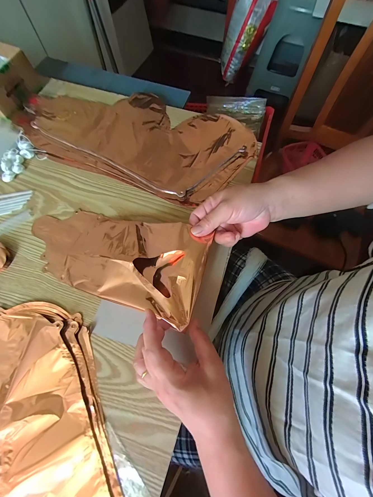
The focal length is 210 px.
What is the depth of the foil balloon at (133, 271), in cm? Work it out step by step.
Opposite edges: (32, 224), (200, 285)
Real span ≈ 27.5 cm
Span in the image = √((200 − 32)² + (285 − 224)²) = 179 px
Depth = focal length × real span ÷ span in the image = 210 × 27.5 ÷ 179 = 32.3 cm
